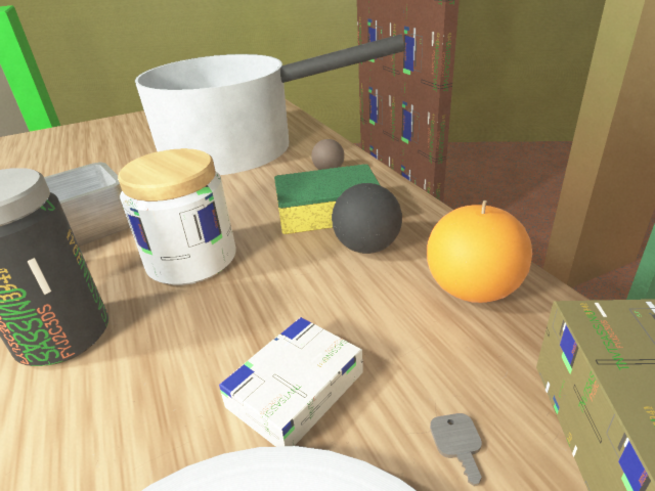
Input: Work out how far the jar located at (x=178, y=215) is from the camera's viewpoint. Use meters. Round it. Digits only.
Output: 0.38
Input: Work out how far pixel (x=39, y=351) is from the camera's viewpoint. Use meters. Round it. Digits only.
Output: 0.34
Input: Work out how far the box located at (x=292, y=382) is from the camera's viewpoint. Use meters. Round it. Digits only.
Output: 0.30
Input: Work out how far the ball located at (x=366, y=218) is from the camera's viewpoint. Use meters. Round it. Digits only.
Output: 0.41
Input: Work out how far the sponge located at (x=315, y=195) is from the camera's viewpoint. Use meters. Round it. Digits only.
Output: 0.48
Input: Work out how far pixel (x=376, y=462) is from the camera's viewpoint. Use meters. Round it. Digits only.
Output: 0.27
Input: How far is pixel (x=532, y=243) from me, looking through this camera (meters)? Round it. Digits only.
Output: 1.96
Input: Depth-wise, which is further back, pixel (x=415, y=144) or pixel (x=341, y=149)?
Output: pixel (x=415, y=144)
